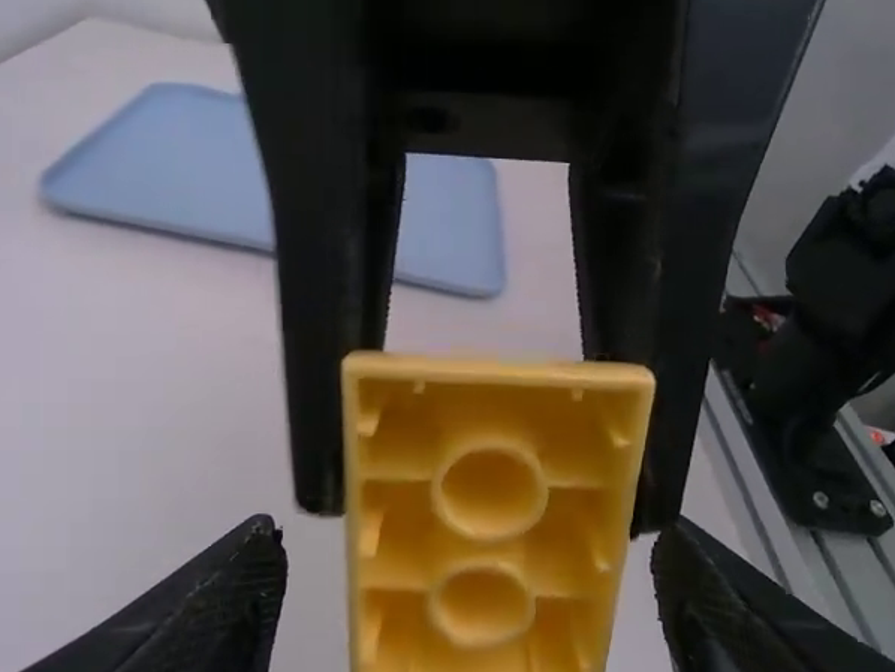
The distance from the fingertips to the block at (x=491, y=473) is 3.4 cm.
